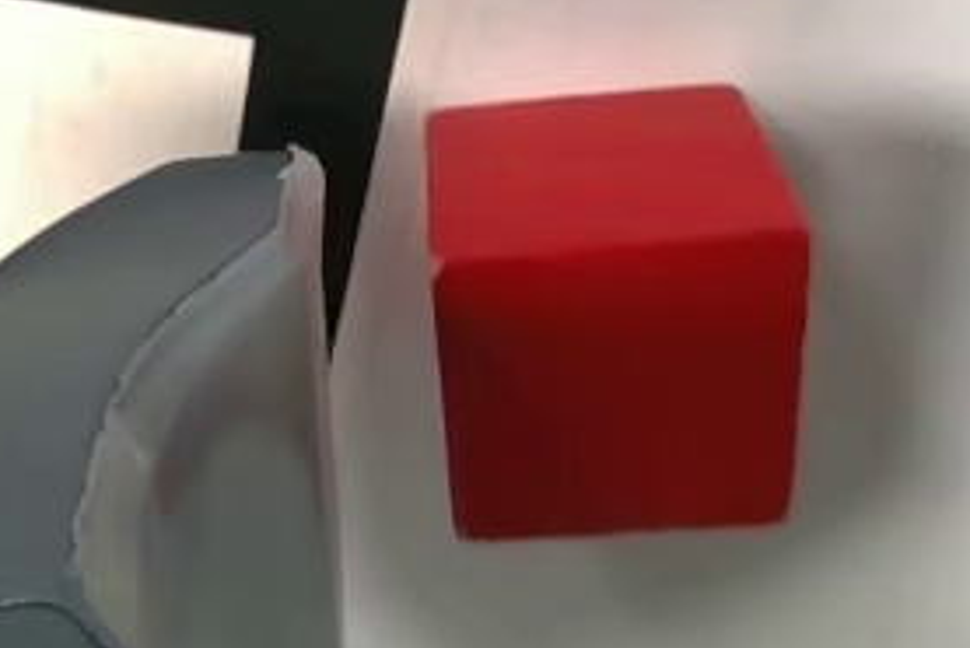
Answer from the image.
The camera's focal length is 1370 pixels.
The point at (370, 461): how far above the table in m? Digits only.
0.000

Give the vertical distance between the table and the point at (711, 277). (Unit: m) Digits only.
0.050

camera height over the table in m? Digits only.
0.165

